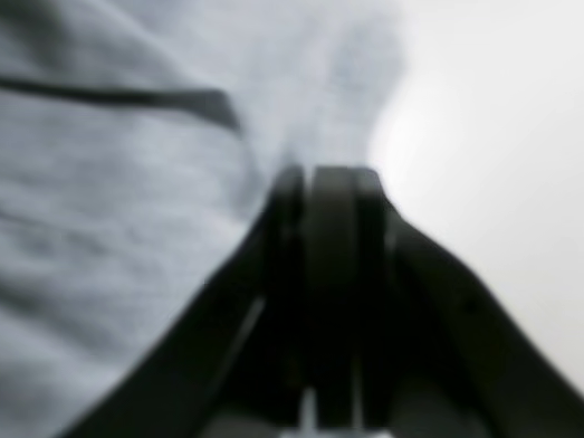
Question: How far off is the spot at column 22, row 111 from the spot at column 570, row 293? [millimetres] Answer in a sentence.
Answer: Going straight from the spot at column 570, row 293 to the spot at column 22, row 111 covers 294 mm.

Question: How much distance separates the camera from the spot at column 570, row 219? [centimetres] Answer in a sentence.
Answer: Relative to the camera, the spot at column 570, row 219 sits at a depth of 35.7 cm.

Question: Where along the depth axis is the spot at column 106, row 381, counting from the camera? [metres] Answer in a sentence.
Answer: The spot at column 106, row 381 appears at a camera distance of 0.170 m.

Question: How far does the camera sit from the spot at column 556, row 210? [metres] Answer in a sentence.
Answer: The spot at column 556, row 210 sits 0.350 m from the camera.

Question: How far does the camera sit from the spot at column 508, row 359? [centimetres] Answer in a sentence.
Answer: The distance between the lens and the spot at column 508, row 359 is 7.0 cm.

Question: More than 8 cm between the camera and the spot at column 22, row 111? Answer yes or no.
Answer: Yes

